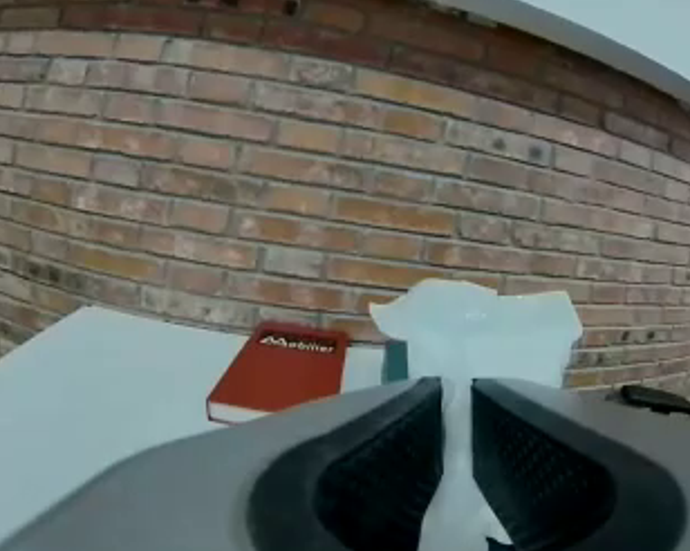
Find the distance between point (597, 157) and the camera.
57.5 cm.
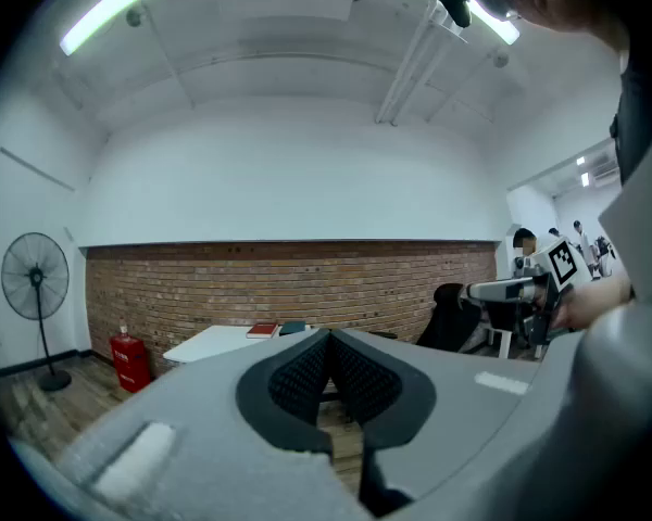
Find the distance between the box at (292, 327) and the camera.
105.2 cm.
